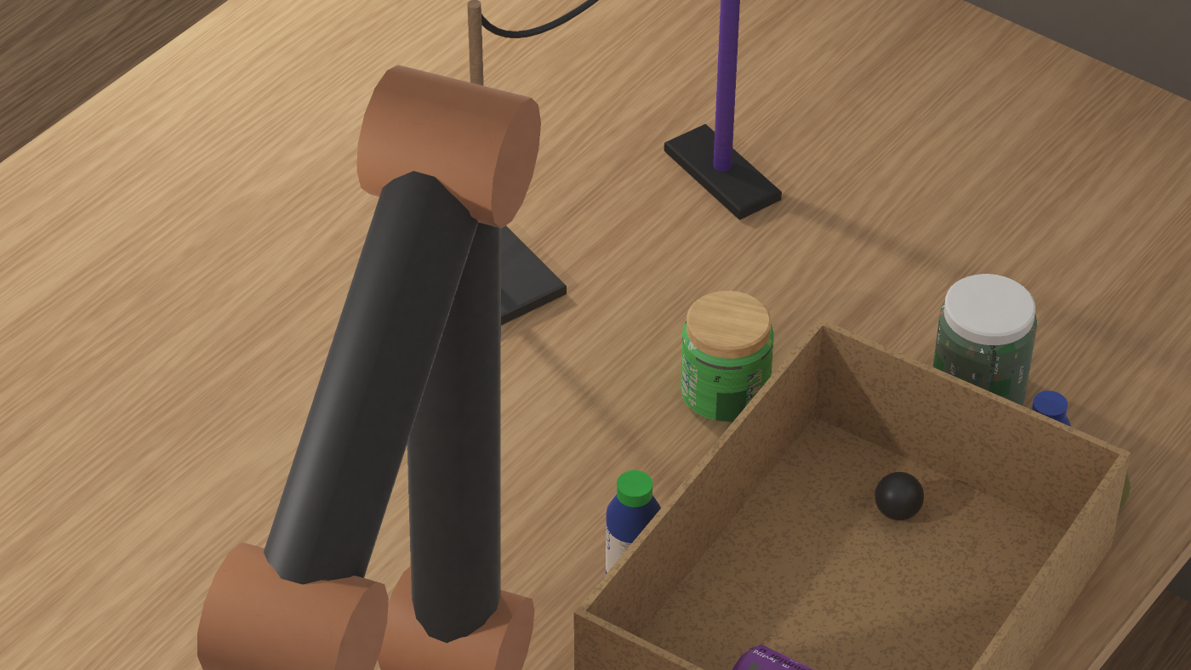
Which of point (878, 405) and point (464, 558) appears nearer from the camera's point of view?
point (464, 558)

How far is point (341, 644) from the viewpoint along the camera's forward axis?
1.748 metres

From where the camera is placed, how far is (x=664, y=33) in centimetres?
294.1

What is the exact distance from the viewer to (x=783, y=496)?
2470mm

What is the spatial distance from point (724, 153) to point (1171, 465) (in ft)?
1.792

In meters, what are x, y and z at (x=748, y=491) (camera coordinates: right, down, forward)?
(0.135, 0.138, 2.458)

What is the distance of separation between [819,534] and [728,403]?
0.511ft

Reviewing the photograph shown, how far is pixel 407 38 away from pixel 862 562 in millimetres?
843

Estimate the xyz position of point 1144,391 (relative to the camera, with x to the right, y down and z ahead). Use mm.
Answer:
(506, 52, 2568)

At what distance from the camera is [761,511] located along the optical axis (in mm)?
2457

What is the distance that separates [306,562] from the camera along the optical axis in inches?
69.72

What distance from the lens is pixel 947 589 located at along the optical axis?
2.394 m

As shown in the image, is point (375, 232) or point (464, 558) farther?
point (464, 558)

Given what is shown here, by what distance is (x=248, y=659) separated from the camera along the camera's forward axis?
1767 mm

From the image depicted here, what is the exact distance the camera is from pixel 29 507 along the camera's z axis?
2.462m

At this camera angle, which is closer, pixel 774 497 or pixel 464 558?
pixel 464 558

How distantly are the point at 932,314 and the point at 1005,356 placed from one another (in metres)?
0.178
